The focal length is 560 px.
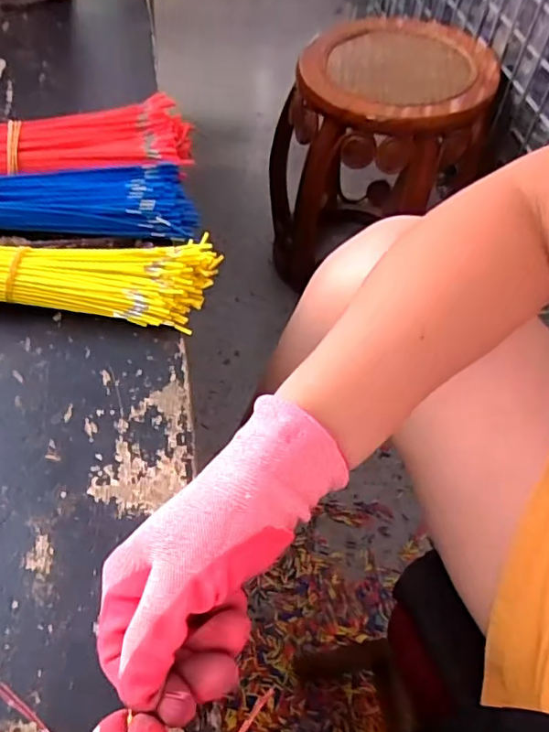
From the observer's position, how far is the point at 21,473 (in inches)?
12.70

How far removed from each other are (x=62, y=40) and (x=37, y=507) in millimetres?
581

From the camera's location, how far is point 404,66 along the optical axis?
1.052 metres

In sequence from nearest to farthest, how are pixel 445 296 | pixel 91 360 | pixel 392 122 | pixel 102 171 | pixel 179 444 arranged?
pixel 445 296 → pixel 179 444 → pixel 91 360 → pixel 102 171 → pixel 392 122

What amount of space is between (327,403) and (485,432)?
199mm

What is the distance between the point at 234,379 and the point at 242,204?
19.87 inches

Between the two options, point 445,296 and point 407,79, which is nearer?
point 445,296

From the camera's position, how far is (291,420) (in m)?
0.251

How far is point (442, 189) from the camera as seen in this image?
4.067 ft

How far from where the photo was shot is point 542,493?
0.411 meters

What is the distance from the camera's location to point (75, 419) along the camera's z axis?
35.3cm

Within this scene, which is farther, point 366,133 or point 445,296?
point 366,133

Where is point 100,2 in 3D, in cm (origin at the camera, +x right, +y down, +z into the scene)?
(-22.8, -43.3, 76.3)

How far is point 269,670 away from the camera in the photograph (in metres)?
0.764

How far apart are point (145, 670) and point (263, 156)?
1.473 m

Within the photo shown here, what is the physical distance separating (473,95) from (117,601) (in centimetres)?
102.7

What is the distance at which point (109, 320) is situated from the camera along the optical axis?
0.406 m

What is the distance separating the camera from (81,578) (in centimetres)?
28.4

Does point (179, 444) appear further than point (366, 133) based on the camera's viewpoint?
No

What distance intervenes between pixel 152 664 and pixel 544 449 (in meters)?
0.323

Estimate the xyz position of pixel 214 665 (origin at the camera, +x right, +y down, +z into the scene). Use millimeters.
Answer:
(-25, 126, 213)

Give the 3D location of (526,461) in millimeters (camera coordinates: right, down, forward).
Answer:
(169, 75, 422)

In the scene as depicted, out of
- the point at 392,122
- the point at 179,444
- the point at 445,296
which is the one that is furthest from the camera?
the point at 392,122
